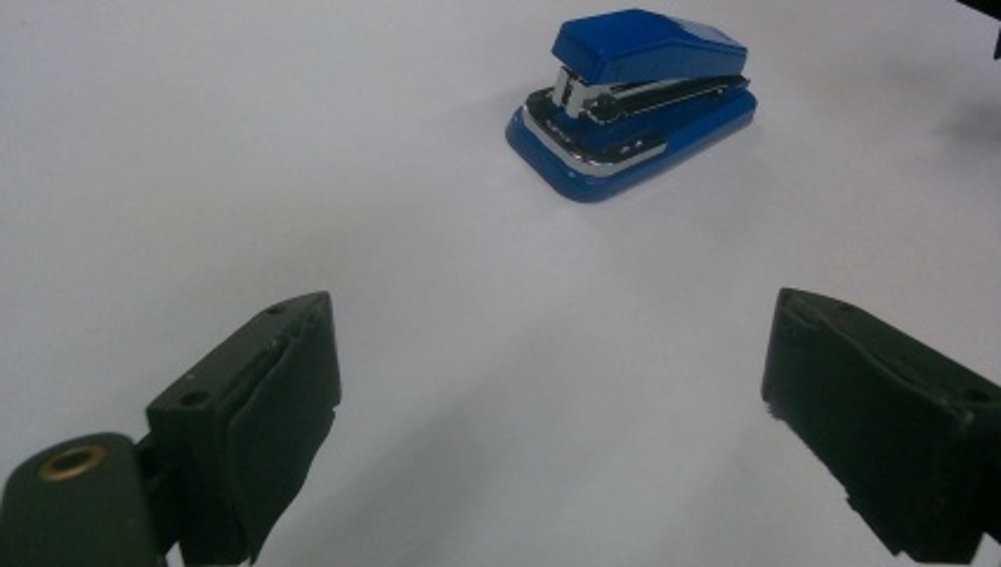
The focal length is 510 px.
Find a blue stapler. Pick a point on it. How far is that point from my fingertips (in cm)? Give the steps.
Where the fingertips would meet: pixel (544, 317), depth ≈ 11.4 cm
Blue stapler: pixel (652, 98), depth ≈ 22.3 cm
Forward = object depth − fingertip depth = 22.3 − 11.4 = 10.9 cm
Right of the fingertips ≈ 5.7 cm
Down from the fingertips ≈ -8.9 cm
Distance = √(forward² + right² + down²) = √(10.9² + 5.7² + (-8.9)²) = 15.2 cm
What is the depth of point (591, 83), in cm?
18.6
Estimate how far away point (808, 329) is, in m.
0.08
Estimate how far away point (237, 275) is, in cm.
16.6
